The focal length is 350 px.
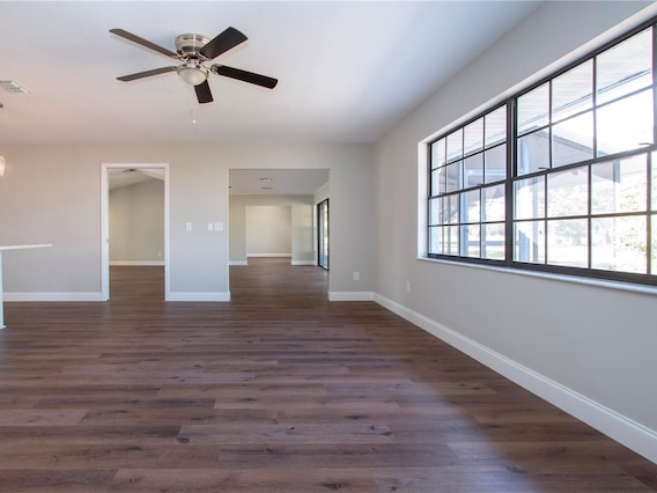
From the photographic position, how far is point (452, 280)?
329cm

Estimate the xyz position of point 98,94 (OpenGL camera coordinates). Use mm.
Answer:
(-2288, 1516, -3495)

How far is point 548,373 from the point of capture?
85.6 inches

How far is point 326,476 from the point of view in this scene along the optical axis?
4.86ft

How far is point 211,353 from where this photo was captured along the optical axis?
119 inches

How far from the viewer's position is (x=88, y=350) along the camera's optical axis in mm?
3113

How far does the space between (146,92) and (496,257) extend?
140 inches

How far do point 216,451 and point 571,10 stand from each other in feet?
9.74

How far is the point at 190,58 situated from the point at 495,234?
266cm

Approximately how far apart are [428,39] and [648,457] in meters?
2.71

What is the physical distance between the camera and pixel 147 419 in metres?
1.91

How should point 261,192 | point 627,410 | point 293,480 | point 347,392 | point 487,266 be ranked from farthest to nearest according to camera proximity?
point 261,192 → point 487,266 → point 347,392 → point 627,410 → point 293,480

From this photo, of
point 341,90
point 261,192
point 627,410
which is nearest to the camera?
point 627,410

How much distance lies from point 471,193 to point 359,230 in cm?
255

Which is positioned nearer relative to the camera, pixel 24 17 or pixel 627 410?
pixel 627 410

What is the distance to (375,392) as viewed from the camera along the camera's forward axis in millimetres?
2279

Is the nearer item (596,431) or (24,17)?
(596,431)

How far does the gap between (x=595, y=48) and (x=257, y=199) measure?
11489mm

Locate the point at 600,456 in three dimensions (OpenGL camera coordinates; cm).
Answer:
(123, -95, -162)

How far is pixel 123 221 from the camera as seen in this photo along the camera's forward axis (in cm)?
1209

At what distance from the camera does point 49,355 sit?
9.66ft

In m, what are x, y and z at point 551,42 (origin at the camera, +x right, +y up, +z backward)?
(1.34, 1.23, -2.16)

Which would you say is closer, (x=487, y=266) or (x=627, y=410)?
(x=627, y=410)
